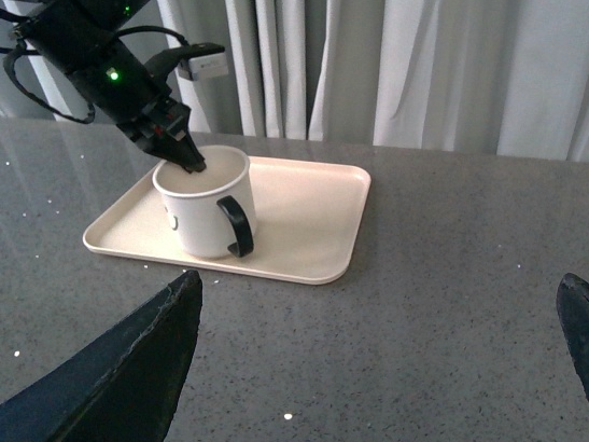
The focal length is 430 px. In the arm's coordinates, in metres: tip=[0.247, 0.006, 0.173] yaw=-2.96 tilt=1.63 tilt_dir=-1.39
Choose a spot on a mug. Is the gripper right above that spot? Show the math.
Mug: pixel (209, 204)
Going straight down, the gripper lands: below the image
Gap right in the image ≈ -0.137 m
Gap up in the image ≈ 0.269 m
Image right, in the arm's axes = (cos(yaw), sin(yaw)) = (cos(-2.96), sin(-2.96)) = (-0.984, -0.181)
Image up, in the arm's axes = (-sin(yaw), cos(yaw)) = (0.181, -0.984)
Move = gap right · image right + gap up · image up = -0.137 · (-0.984, -0.181) + 0.269 · (0.181, -0.984) = (0.183, -0.240) m
Goal = tip + move = (0.247, 0.006) + (0.183, -0.240) = (0.430, -0.234) m
Length of the move = √(0.183² + (-0.240)²) = 0.302 m
Lined up (within 0.02 m)? 0.302 ≥ 0.02, so no
